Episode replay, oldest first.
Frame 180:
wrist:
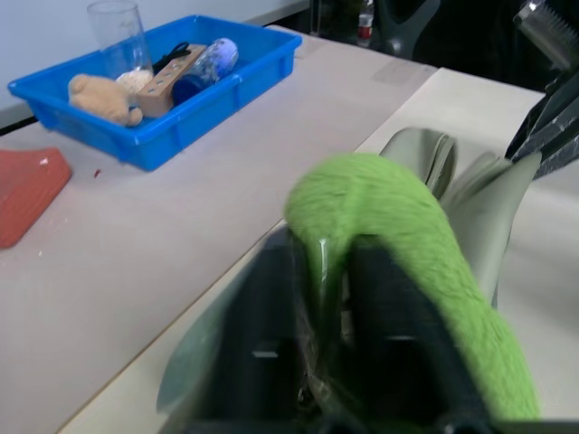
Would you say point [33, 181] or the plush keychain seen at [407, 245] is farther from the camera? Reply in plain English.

Point [33, 181] is the more distant one.

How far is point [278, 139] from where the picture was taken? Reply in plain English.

That's 479 mm.

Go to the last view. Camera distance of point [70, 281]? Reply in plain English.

Around 314 mm.

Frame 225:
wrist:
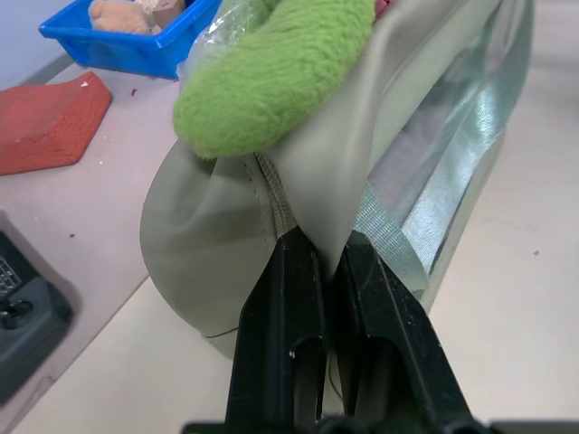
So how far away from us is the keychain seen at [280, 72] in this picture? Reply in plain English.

Maybe 71 mm.

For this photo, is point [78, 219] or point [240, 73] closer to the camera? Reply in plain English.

I'd say point [240, 73].

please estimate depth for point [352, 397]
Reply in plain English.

About 68 mm from the camera.

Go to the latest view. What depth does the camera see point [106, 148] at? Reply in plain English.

About 394 mm from the camera.

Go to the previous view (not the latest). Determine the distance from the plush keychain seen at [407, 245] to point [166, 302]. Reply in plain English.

Looks like 256 mm.

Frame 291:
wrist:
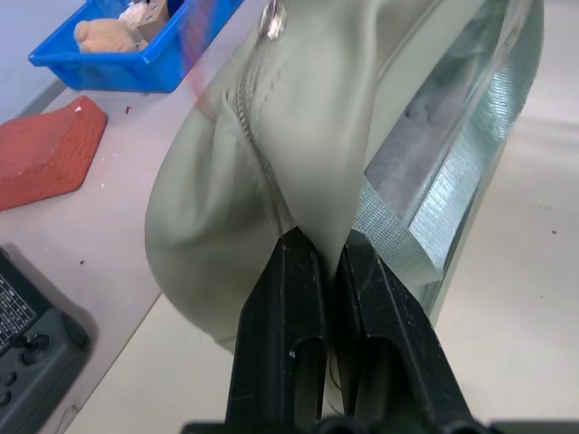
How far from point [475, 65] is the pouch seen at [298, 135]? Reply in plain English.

138 mm

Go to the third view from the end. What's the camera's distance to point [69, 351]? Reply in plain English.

Roughly 266 mm from the viewpoint.

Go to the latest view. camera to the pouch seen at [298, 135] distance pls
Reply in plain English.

Its depth is about 75 mm.

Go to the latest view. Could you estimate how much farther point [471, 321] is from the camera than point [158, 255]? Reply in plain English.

Looks like 96 mm.

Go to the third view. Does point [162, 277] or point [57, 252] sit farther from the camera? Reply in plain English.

Point [57, 252] is farther.

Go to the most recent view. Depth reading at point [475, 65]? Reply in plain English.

I'd say 168 mm.

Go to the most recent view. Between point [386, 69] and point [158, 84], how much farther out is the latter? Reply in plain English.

I'd say 331 mm.

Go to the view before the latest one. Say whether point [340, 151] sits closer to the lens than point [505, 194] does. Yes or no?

yes

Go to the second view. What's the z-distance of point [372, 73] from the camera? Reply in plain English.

Roughly 80 mm.

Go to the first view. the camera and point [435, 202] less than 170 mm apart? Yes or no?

yes

